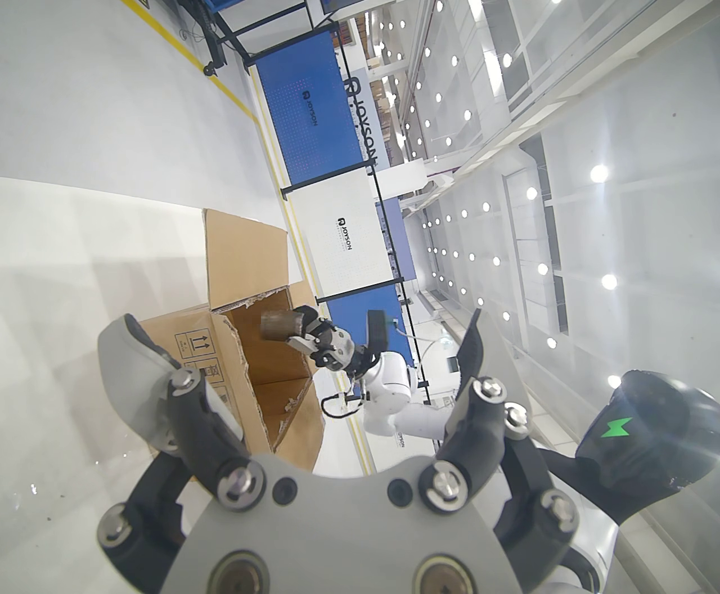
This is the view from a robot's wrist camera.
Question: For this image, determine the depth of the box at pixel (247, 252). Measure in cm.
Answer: 40.1 centimeters

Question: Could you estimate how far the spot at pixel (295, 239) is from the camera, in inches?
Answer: 126.8 inches

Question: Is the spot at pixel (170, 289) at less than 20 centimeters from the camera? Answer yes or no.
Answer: No

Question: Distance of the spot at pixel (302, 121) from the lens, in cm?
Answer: 295.5 centimeters

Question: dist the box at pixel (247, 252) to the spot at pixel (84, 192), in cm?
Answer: 23.4 centimeters

